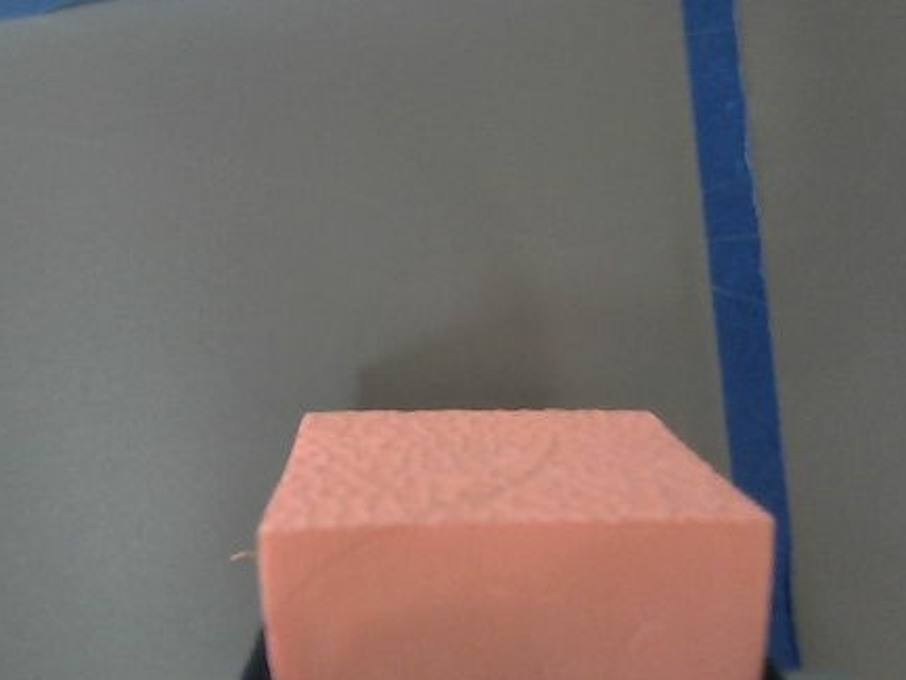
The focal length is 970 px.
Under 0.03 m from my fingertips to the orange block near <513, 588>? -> Nope
